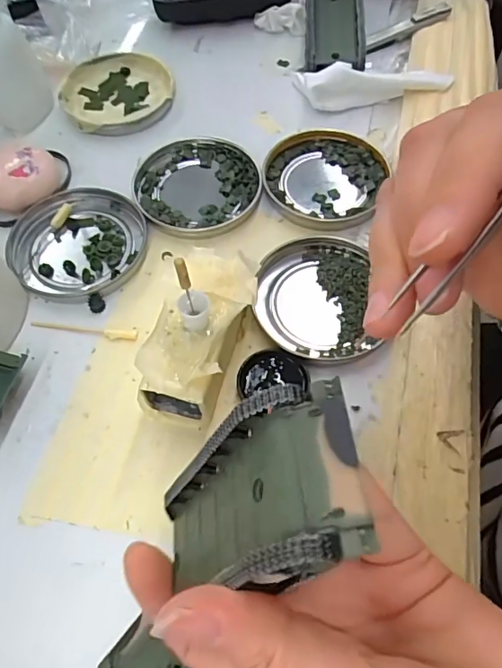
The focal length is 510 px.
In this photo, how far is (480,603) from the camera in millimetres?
153

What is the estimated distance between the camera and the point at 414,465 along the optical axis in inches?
9.51

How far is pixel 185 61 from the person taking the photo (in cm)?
41.1

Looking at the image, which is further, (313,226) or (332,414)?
(313,226)

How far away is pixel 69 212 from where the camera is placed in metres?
0.317

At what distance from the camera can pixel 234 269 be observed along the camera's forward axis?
257mm

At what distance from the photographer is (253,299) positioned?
0.248m

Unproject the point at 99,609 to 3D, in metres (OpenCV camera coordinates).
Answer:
(-0.063, 0.115, 0.214)

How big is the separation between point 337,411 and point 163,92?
321 millimetres

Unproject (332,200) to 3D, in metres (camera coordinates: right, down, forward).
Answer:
(0.051, -0.084, 0.321)

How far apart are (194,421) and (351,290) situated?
11.2cm

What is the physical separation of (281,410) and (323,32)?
35.5cm

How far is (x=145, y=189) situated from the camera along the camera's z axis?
329 mm

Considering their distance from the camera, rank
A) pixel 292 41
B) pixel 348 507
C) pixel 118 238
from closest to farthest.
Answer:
pixel 348 507
pixel 118 238
pixel 292 41

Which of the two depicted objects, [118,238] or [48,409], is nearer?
[48,409]

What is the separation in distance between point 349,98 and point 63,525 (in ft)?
1.055

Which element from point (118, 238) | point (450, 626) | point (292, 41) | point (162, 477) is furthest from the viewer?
point (292, 41)

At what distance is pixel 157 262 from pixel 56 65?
192 millimetres

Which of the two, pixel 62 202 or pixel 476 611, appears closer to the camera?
pixel 476 611

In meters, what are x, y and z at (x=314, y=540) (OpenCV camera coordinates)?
(0.014, 0.044, 0.109)

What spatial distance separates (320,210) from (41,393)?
19.4cm

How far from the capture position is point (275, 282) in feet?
0.955

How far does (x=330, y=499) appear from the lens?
4.52 inches
